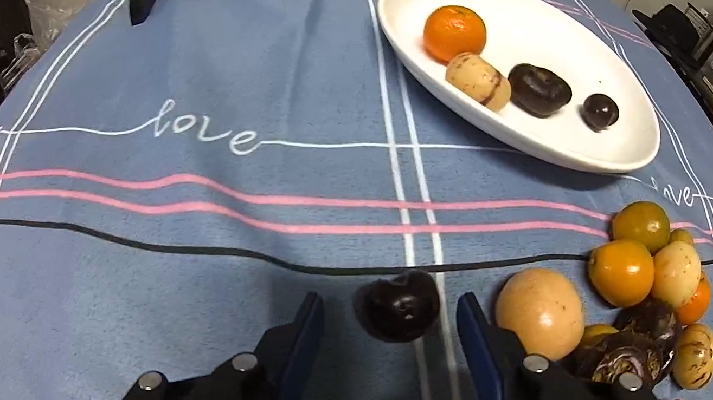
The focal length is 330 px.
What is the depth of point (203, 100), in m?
0.171
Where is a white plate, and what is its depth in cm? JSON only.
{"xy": [526, 30], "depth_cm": 27.9}
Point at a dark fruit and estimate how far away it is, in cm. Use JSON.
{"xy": [399, 309], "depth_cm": 12.5}
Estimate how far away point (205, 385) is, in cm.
6.4
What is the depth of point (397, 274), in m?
0.149
